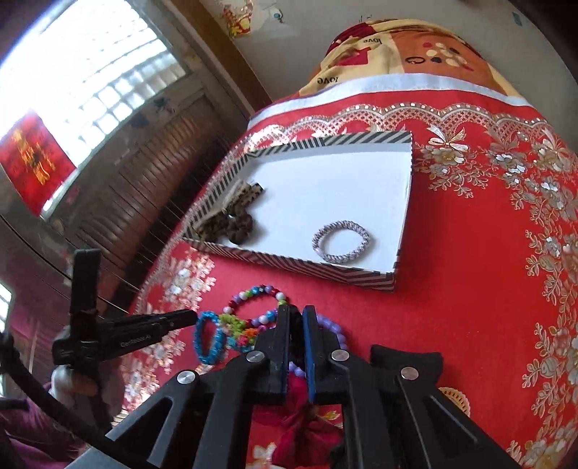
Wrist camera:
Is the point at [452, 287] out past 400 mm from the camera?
no

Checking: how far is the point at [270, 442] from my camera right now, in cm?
15.1

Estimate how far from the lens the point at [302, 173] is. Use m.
0.348

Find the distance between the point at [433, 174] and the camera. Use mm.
233

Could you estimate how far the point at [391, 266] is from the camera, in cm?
19.6

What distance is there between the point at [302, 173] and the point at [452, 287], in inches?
11.0

